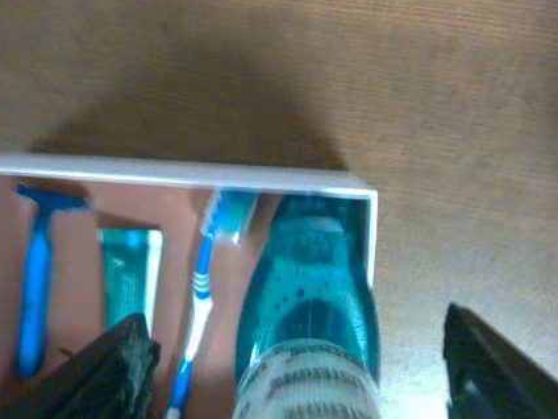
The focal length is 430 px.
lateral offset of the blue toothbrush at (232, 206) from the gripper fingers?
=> 2.6cm left, approximately.
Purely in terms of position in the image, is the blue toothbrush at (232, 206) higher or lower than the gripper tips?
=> In the image, the blue toothbrush at (232, 206) appears higher than the gripper tips.
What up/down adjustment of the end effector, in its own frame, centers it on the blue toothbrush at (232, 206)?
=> Shift 3.8cm down.
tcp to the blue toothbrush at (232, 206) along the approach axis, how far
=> Approximately 13.4cm.
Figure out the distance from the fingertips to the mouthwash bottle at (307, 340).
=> Estimated at 0.9cm.
